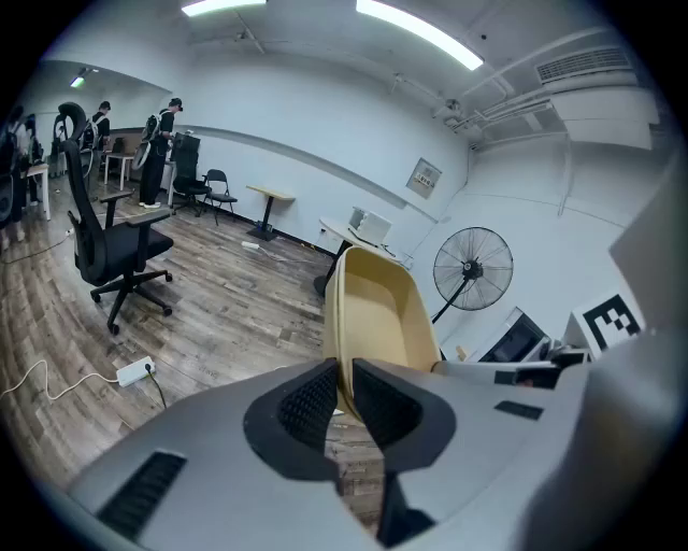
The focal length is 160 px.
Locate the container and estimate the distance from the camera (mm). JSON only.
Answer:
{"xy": [375, 316], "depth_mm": 175}

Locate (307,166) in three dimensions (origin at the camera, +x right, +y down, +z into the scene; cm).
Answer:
(-56.7, -178.3, 228.8)

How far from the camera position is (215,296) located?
1.138m

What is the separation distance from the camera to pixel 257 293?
4.647 ft

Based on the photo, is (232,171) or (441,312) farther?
(232,171)

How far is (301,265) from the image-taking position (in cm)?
226.5

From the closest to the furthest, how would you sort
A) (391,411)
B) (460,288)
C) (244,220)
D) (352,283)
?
(391,411), (352,283), (460,288), (244,220)

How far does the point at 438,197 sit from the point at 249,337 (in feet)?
10.851

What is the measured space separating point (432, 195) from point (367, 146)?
1378mm

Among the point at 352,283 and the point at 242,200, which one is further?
the point at 242,200

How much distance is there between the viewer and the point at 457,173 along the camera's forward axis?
2.256 m

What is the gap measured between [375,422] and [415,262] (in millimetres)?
3088

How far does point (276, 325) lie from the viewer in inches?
47.93

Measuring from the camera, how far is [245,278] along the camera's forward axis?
150.5 centimetres

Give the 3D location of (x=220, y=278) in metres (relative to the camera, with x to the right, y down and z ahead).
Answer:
(-1.160, 0.012, 1.330)

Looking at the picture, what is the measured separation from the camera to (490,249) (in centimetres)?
115.1

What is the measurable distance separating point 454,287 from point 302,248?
92.55 inches

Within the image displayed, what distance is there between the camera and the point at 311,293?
70.69 inches
